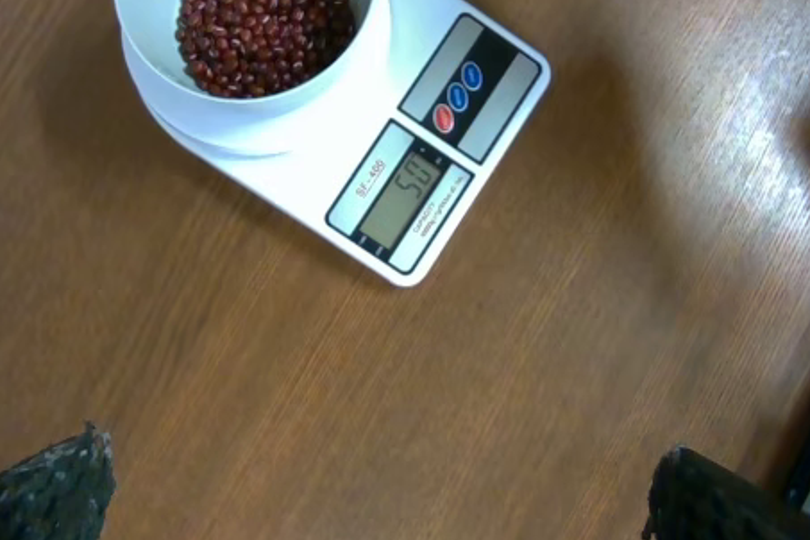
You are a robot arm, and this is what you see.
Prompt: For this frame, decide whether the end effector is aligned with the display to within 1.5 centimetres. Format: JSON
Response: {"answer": false}

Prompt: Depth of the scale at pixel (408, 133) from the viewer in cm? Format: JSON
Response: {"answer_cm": 31.6}

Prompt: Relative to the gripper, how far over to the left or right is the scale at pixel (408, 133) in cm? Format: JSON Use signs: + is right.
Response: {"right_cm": 1.0}

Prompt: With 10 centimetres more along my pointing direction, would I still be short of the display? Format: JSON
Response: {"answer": true}

